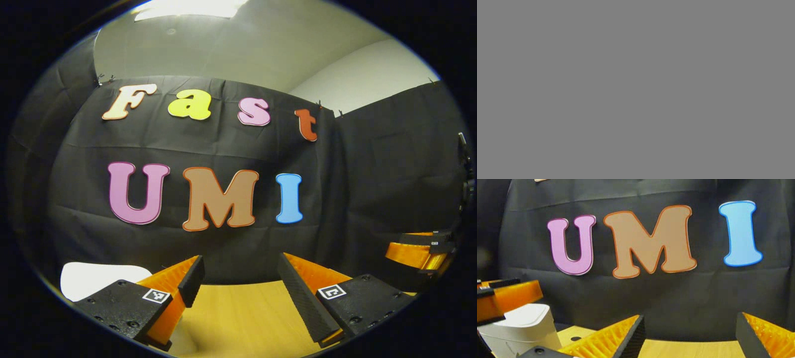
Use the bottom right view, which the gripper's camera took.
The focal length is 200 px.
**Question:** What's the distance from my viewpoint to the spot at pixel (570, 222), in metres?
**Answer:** 0.897 metres

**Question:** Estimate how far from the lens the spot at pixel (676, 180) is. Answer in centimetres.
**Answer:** 74.7 centimetres

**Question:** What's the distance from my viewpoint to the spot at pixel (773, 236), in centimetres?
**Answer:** 62.8 centimetres

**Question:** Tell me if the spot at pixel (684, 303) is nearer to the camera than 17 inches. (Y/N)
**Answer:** N

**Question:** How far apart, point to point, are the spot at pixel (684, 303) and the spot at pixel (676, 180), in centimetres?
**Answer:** 59.6 centimetres

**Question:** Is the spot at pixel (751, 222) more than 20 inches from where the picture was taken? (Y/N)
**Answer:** Y

